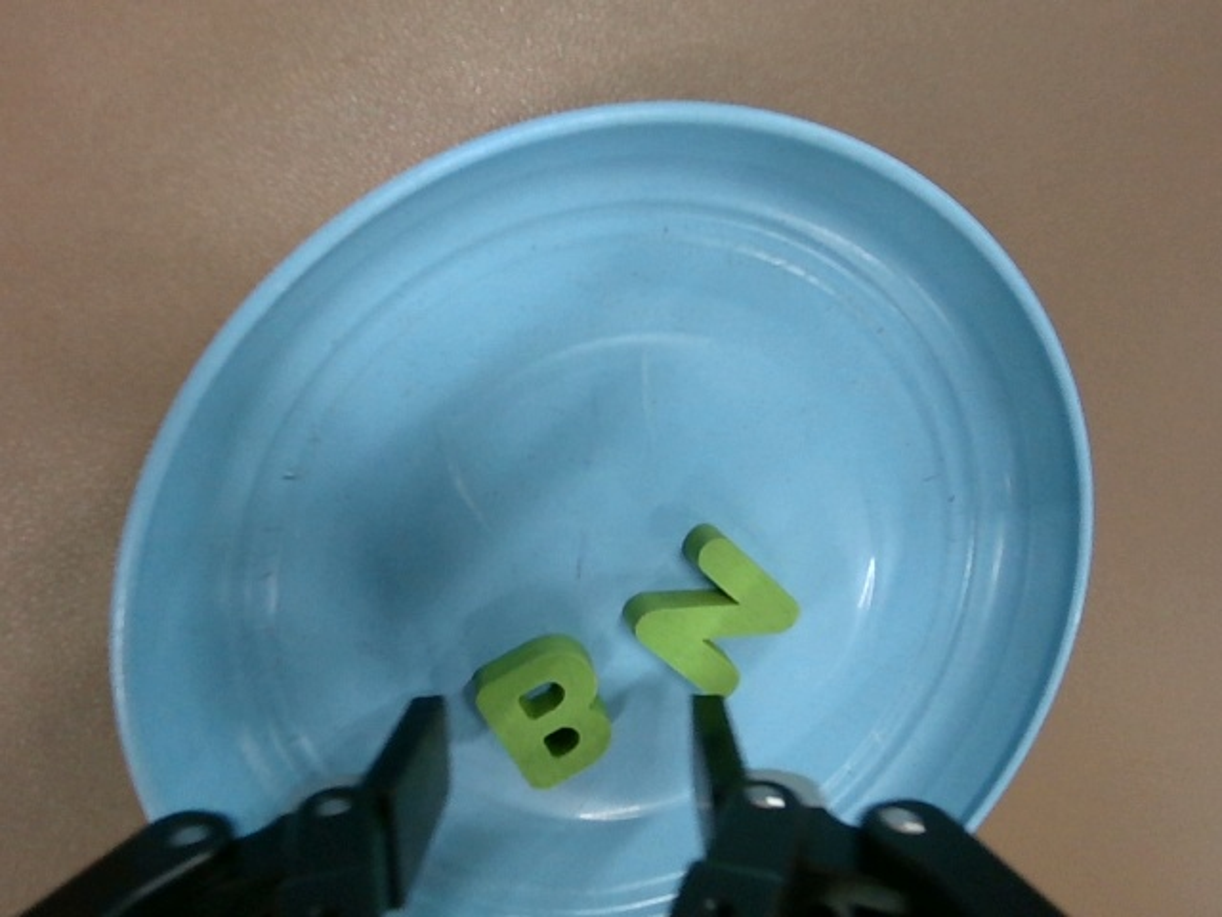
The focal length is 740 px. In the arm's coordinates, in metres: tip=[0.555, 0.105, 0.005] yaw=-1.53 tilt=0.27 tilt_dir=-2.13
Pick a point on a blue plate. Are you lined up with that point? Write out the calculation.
Blue plate: pixel (382, 383)
Spot straight below the gripper: (566, 730)
Offset right in the picture: about -0.032 m
Offset up in the picture: about 0.078 m
Picture right, in the arm's axes = (cos(yaw), sin(yaw)) = (cos(-1.53), sin(-1.53)) = (0.041, -0.999)
Picture up, in the arm's axes = (-sin(yaw), cos(yaw)) = (0.999, 0.041)
Move = offset right * picture right + offset up * picture up = -0.032 * (0.041, -0.999) + 0.078 * (0.999, 0.041) = (0.077, 0.035) m
Goal = tip + move = (0.555, 0.105) + (0.077, 0.035) = (0.632, 0.140) m
Length of the move = sqrt(0.077^2 + 0.035^2) = 0.085 m
Lined up (within 0.02 m)? 0.085 >= 0.02, so no
